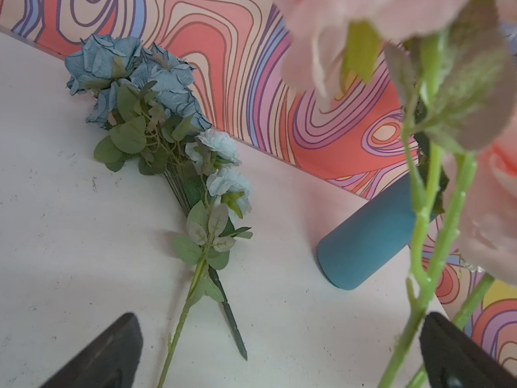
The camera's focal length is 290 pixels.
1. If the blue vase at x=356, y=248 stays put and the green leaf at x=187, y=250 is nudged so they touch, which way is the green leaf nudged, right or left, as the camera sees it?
right
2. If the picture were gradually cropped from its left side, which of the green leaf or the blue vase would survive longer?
the blue vase
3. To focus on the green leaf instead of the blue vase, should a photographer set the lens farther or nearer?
nearer
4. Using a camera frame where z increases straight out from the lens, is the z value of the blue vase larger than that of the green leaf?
yes
